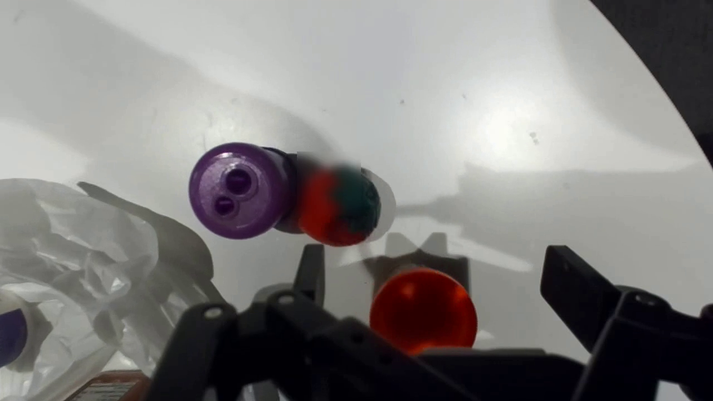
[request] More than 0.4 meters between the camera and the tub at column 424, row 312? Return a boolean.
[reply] False
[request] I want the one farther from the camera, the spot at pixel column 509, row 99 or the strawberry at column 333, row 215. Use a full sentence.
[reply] Looking at the spot at pixel column 509, row 99 and the strawberry at column 333, row 215, the one further back is the spot at pixel column 509, row 99.
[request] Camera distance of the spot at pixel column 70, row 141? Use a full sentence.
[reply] The spot at pixel column 70, row 141 sits 0.245 meters from the camera.
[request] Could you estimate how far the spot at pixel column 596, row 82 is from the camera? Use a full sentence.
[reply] In this image, the depth of the spot at pixel column 596, row 82 is roughly 0.229 meters.
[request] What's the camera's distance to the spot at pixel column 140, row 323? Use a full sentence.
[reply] From the viewpoint of this photo, the spot at pixel column 140, row 323 is 0.206 meters away.
